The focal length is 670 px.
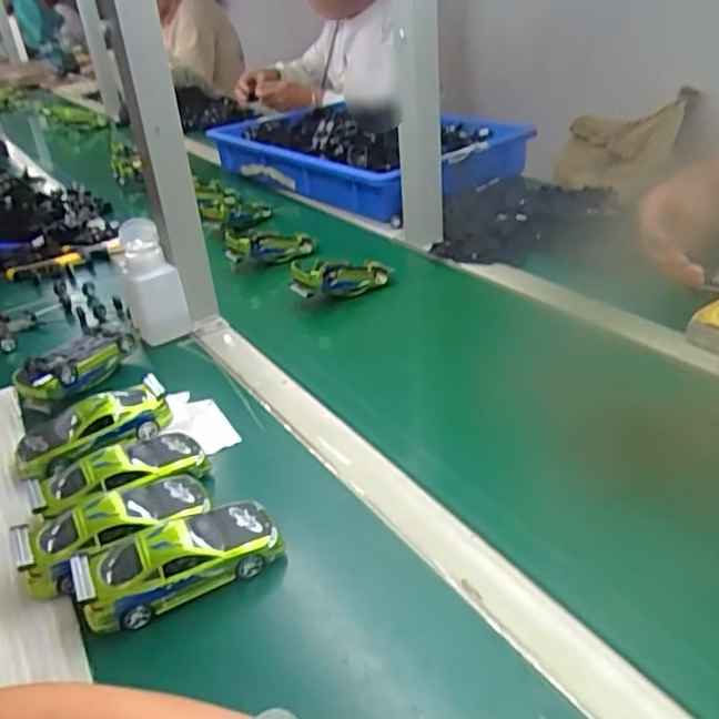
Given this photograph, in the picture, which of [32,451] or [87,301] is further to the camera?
[87,301]

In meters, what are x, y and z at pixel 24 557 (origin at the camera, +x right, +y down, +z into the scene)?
(-0.221, 0.131, 0.441)

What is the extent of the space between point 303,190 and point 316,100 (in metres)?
0.519

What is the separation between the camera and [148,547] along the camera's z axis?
17.04 inches

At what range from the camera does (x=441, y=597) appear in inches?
16.68

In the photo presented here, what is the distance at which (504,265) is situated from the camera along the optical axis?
83.7cm

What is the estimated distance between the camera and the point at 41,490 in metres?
0.498

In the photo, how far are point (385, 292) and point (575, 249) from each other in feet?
0.799

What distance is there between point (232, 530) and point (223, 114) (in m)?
1.544

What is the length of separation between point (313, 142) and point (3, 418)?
682mm

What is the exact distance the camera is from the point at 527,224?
89.1cm

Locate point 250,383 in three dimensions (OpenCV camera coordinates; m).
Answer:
(-0.110, 0.024, 0.676)

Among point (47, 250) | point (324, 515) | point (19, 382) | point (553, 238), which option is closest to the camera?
point (324, 515)

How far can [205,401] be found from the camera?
625 millimetres

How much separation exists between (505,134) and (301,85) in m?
0.785

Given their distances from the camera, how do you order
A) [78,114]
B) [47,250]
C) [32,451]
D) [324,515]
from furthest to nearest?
[78,114]
[47,250]
[32,451]
[324,515]

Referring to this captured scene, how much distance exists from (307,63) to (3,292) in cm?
111.0

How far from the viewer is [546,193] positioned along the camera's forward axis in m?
0.943

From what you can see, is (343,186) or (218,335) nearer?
(218,335)

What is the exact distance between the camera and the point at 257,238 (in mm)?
930

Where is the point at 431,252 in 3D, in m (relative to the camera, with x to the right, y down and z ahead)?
(0.095, -0.142, 0.891)

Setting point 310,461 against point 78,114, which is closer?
point 310,461

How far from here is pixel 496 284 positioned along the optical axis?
0.807m
